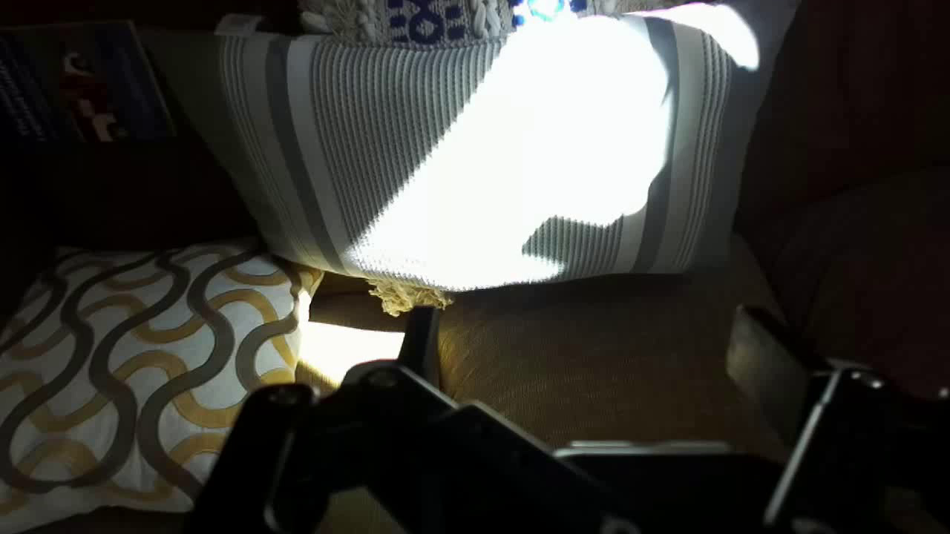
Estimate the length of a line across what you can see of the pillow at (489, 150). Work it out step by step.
True size ~ 57.1 cm
Edge pixels: (223, 165), (748, 137)
Size in pixels = sqrt((748 - 223)**2 + (165 - 137)**2) = 526 px
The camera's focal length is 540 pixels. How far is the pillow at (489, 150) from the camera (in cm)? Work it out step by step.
Depth = focal length * true size / size in pixels = 540 * 57.1 / 526 = 58.6 cm
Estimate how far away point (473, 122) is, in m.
0.53
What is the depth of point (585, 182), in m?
0.56
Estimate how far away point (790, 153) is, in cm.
83.3
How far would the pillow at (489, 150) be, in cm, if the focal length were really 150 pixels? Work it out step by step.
Depth = focal length * true size / size in pixels = 150 * 57.1 / 526 = 16.3 cm
